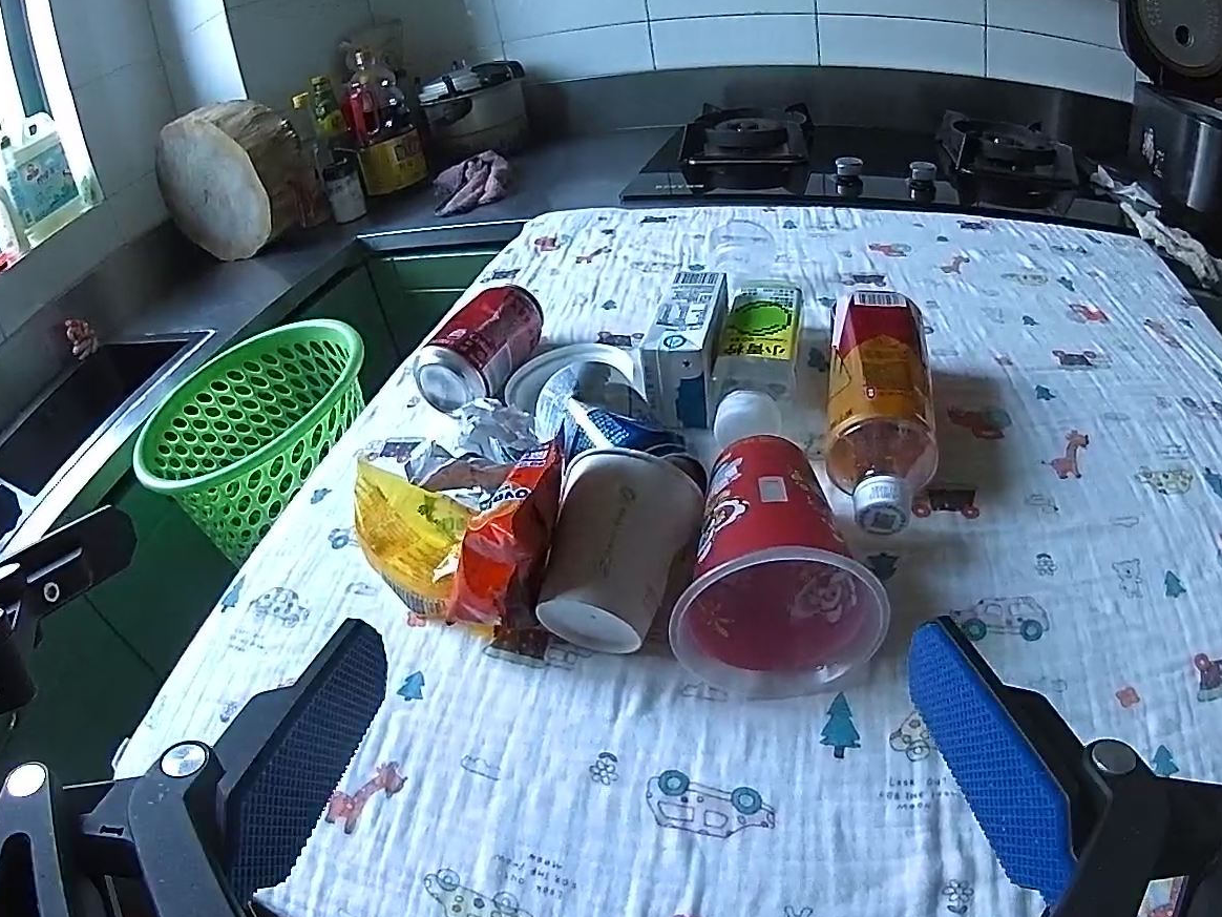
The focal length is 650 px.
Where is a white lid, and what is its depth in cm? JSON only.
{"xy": [880, 498], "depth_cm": 30.2}
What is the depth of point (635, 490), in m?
0.31
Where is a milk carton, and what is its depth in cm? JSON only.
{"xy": [681, 347], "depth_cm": 39.5}
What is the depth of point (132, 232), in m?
0.93
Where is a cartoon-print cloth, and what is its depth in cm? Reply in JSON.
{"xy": [605, 854], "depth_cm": 23.0}
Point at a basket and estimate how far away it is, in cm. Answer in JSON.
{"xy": [244, 432], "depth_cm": 66.0}
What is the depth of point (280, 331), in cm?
64.0
